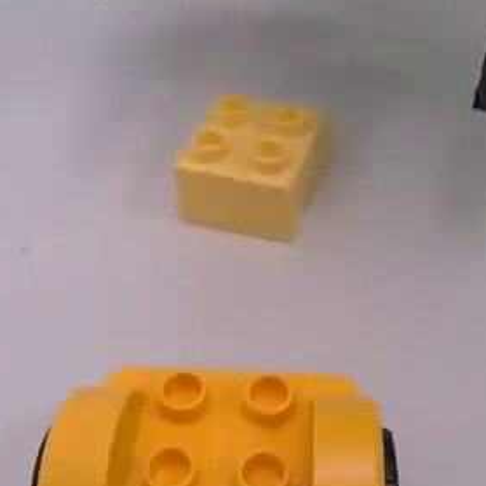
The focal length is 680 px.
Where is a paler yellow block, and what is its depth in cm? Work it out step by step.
Location: (251, 164)
Opposite edges: (183, 150), (317, 180)
Apparent size = √((317 - 183)² + (180 - 150)²) = 137 px
Physical size ≈ 3.8 cm
Distance from the camera = focal length · physical size / apparent size = 680 · 3.8 / 137 = 18.9 cm
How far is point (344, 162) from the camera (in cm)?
20.5
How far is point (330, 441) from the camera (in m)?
0.106
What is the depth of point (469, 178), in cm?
20.1
